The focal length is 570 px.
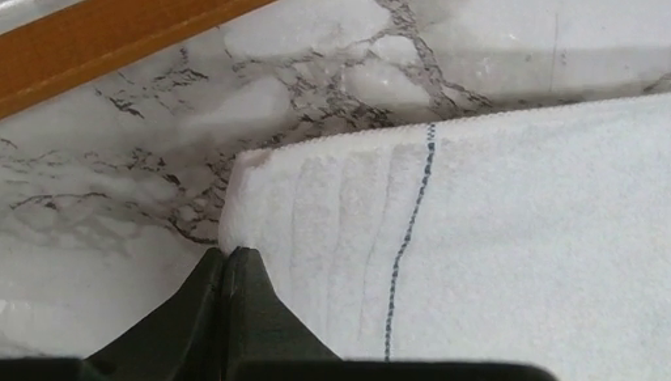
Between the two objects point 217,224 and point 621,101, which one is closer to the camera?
point 217,224

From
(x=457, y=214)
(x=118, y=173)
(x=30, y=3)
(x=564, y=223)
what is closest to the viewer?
(x=30, y=3)

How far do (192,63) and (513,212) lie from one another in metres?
0.132

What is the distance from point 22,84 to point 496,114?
158 mm

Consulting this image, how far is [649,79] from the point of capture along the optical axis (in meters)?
0.249

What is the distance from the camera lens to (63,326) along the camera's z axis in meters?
0.183

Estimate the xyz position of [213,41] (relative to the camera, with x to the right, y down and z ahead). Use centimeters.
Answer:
(-4.0, -4.9, 18.3)

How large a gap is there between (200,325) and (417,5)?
0.154 metres

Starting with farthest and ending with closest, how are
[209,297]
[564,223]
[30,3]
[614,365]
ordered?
[614,365] → [564,223] → [30,3] → [209,297]

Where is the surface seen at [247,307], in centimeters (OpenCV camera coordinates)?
(-1.6, 2.0, 9.9)

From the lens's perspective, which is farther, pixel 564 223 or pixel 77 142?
pixel 564 223

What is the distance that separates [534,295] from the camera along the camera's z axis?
9.54 inches

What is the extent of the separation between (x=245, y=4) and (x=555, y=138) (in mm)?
129

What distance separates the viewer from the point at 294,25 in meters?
0.192

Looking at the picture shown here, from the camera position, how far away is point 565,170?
0.755 ft

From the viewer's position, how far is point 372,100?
0.679ft

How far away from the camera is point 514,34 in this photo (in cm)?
22.3

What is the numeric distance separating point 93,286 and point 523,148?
0.162m

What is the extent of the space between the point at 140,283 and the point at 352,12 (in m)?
0.119

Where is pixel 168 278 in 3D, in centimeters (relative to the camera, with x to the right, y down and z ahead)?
(-5.9, 3.1, 19.3)

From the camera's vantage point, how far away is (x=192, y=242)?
0.193 metres

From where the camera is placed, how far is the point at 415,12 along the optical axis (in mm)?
206

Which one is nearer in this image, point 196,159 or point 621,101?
point 196,159
